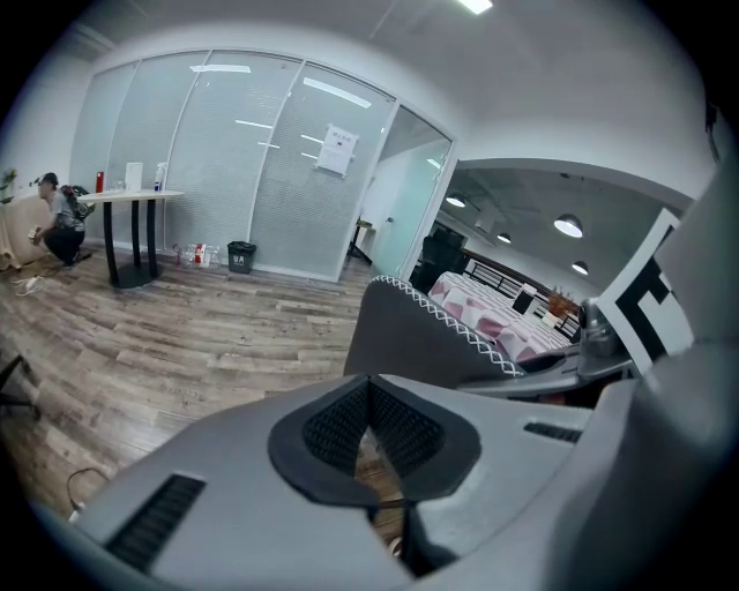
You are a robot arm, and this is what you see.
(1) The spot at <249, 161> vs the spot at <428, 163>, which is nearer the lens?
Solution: The spot at <249, 161>
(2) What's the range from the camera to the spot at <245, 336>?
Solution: 98 centimetres
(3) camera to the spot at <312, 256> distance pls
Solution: 197 centimetres
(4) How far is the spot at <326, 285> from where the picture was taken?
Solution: 203 centimetres
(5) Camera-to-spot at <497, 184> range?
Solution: 356 centimetres
